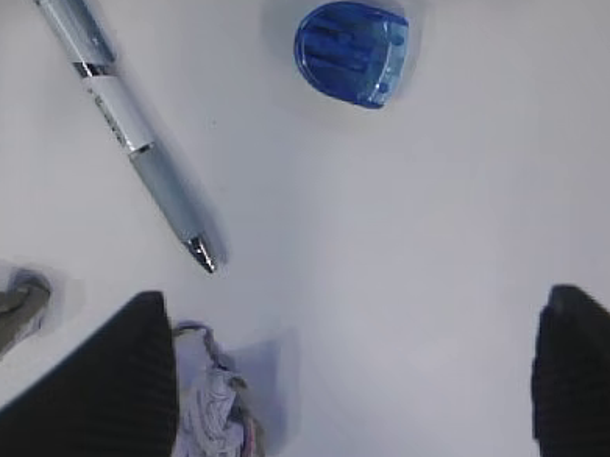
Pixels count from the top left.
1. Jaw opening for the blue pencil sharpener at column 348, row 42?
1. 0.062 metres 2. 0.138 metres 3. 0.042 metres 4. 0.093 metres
3
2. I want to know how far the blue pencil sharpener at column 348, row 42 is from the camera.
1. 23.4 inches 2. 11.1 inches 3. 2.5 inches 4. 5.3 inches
2
